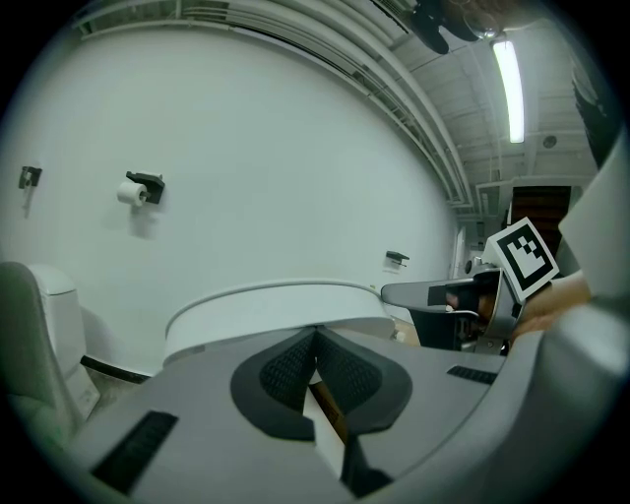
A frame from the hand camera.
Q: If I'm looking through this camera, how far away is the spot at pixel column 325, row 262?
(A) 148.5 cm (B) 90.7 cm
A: B
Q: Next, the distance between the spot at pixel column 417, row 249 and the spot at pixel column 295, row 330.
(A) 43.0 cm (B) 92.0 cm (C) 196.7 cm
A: C
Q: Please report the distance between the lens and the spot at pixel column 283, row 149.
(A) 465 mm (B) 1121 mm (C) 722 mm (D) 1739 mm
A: C
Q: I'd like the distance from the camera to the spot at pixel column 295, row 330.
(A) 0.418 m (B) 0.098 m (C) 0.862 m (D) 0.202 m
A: B
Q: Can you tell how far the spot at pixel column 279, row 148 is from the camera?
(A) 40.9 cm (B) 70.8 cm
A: B
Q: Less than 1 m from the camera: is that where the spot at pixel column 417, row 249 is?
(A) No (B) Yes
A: A
